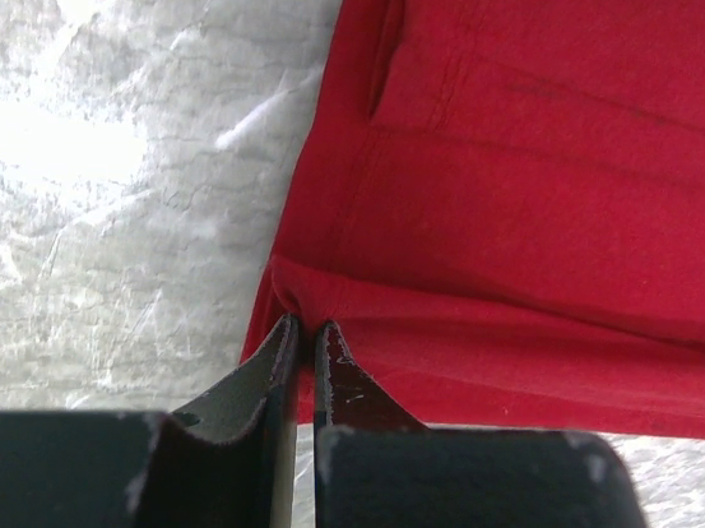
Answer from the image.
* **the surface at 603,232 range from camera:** 18.7 cm
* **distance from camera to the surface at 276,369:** 10.1 cm
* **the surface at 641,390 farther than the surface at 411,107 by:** 8.1 cm
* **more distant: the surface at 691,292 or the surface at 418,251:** the surface at 691,292
